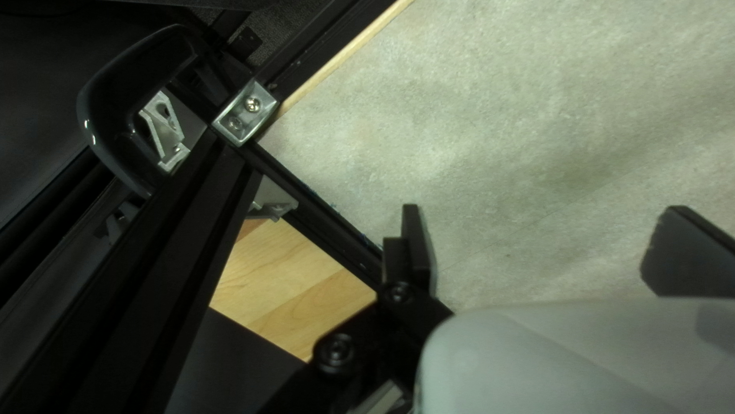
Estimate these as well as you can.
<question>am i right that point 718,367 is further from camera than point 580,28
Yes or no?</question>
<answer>no</answer>
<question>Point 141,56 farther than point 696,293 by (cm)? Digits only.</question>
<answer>14.4</answer>
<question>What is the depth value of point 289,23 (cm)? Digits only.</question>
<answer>105.5</answer>
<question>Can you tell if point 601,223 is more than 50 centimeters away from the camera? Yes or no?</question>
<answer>no</answer>
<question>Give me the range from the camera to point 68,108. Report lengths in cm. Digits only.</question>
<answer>61.5</answer>
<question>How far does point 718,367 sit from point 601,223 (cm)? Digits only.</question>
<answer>24.5</answer>
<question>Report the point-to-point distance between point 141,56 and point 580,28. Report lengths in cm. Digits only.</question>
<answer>26.4</answer>
